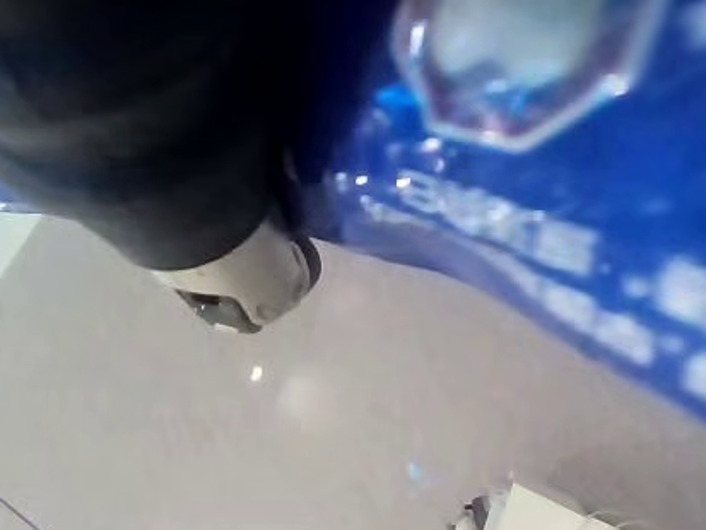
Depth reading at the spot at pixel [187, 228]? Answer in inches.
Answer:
3.0 in
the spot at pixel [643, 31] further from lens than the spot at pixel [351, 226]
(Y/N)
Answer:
N
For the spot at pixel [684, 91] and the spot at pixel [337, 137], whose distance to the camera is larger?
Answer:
the spot at pixel [337, 137]
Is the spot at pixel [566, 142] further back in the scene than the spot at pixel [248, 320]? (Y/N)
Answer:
N
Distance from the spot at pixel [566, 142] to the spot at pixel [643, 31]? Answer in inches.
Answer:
0.4 in
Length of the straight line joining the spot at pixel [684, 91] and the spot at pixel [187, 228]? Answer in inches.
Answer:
2.4 in
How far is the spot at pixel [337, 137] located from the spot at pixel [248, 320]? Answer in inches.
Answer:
1.9 in
